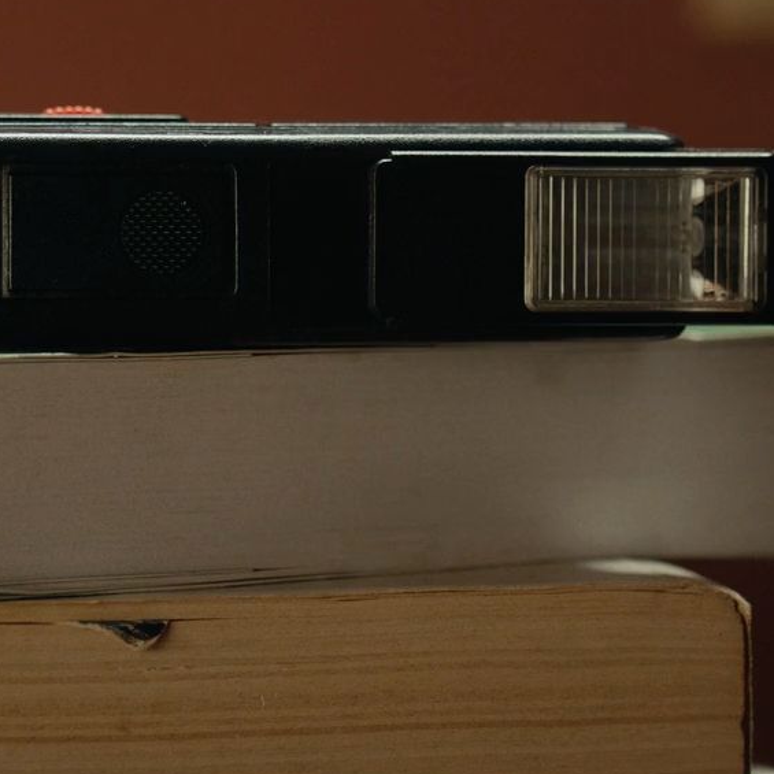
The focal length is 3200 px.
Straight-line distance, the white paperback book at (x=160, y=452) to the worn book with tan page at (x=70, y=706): 2.9 cm.
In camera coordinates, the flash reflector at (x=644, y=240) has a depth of 34.5 cm.
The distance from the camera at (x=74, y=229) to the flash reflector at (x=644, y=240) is 6.2 cm.
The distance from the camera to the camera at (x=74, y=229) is 33.7 cm.
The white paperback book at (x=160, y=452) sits 34.4 cm from the camera.
